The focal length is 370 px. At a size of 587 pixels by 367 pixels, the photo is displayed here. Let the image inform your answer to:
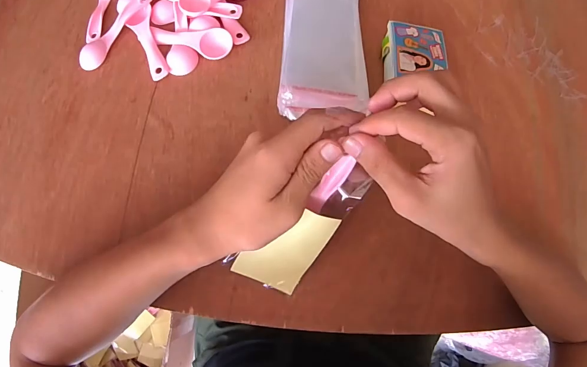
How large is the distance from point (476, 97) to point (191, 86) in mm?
328

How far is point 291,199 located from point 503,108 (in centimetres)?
31.7

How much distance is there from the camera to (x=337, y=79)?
358 mm

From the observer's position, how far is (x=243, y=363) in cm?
46.3

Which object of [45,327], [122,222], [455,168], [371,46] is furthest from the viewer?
[371,46]

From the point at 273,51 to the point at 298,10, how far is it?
5.5 centimetres

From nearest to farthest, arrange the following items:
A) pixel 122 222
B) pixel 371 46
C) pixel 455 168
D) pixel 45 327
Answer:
pixel 455 168 < pixel 45 327 < pixel 122 222 < pixel 371 46

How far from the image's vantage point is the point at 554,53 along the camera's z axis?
0.44 m

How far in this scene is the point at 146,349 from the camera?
0.85 metres

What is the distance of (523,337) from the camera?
1.700ft

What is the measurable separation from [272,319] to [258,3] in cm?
34.5

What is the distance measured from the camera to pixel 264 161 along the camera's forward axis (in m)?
0.24

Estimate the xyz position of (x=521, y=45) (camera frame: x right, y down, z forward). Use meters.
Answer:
(0.329, -0.193, 0.430)

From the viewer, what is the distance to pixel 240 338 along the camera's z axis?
0.50 m

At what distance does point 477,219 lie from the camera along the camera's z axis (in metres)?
0.22

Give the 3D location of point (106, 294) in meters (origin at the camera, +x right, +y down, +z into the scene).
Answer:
(-0.143, 0.087, 0.249)

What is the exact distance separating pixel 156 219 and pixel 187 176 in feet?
0.17

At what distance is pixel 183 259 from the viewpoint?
250 millimetres

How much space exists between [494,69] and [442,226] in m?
0.30

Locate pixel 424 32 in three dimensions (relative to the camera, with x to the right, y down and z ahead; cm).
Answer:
(14.1, -16.2, 35.7)

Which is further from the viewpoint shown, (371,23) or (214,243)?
(371,23)

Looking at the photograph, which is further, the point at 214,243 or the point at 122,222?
the point at 122,222

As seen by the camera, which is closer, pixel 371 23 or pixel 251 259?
pixel 251 259
